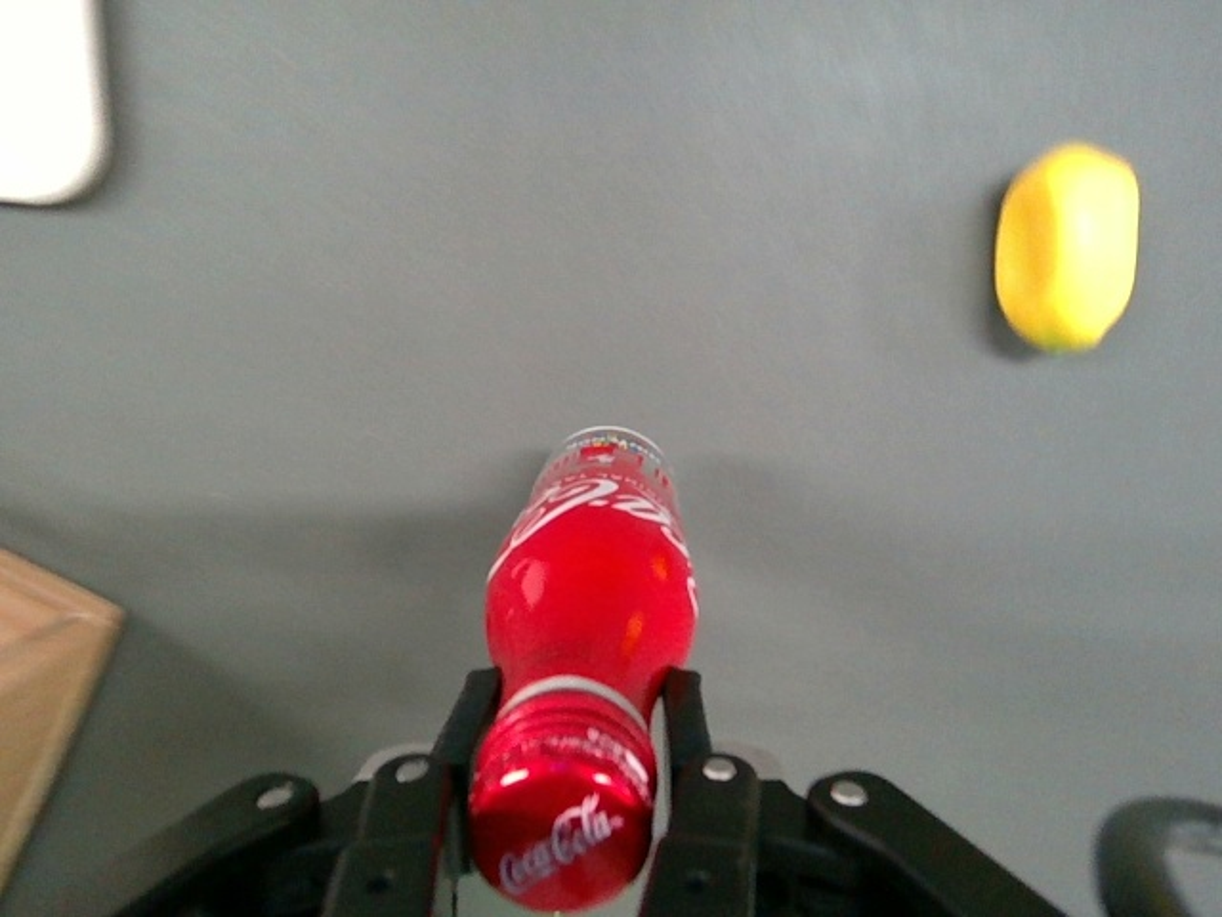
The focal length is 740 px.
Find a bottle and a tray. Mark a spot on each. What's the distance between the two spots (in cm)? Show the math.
Bottle: at (589, 591), depth ≈ 14.9 cm
Tray: at (42, 96), depth ≈ 33.3 cm
Offset across the image ≈ 32.1 cm
Depth offset = 33.3 − 14.9 = 18.4 cm
Straight-line distance = √(offset across the image² + depth offset²) = √(32.1² + 18.4²) = 37.0 cm
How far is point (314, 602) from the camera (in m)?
0.384
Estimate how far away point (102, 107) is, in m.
0.334
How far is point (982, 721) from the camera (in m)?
0.399
